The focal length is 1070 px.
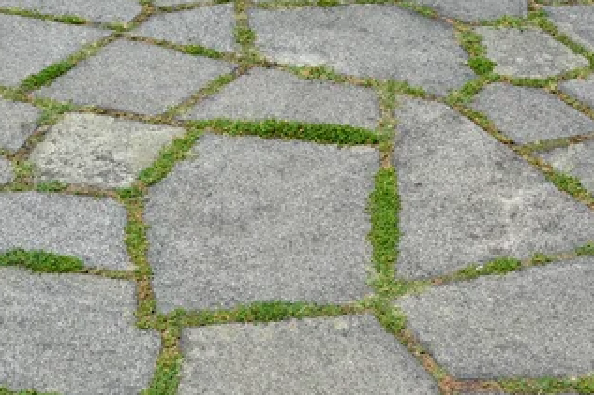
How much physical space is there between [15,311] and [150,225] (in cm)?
46

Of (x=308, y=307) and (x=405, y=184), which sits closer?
(x=308, y=307)

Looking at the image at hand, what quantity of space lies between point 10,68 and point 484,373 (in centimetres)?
184

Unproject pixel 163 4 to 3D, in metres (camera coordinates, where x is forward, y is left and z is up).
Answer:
(3.83, 0.48, 0.69)

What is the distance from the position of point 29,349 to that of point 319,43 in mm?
1709

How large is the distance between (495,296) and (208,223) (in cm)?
73

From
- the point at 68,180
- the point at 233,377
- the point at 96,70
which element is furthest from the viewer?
the point at 96,70

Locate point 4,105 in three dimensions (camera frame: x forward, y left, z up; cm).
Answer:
(316, 87, 28)

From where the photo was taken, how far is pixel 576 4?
4.04 metres

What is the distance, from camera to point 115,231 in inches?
105

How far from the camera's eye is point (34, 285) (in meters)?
2.47

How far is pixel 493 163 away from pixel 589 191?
0.27 metres

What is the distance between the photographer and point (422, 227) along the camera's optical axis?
277cm

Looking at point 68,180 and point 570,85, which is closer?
point 68,180

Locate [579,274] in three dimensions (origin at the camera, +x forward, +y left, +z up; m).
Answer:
(2.65, -0.69, -0.19)

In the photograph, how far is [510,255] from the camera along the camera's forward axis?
2701 mm

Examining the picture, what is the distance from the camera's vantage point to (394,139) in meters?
3.13

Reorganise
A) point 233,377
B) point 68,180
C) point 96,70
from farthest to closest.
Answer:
point 96,70, point 68,180, point 233,377

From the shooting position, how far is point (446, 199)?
114 inches

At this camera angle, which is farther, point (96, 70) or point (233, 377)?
point (96, 70)

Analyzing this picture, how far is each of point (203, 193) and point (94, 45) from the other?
927 millimetres

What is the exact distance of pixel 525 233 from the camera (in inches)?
110

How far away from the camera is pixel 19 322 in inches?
92.5
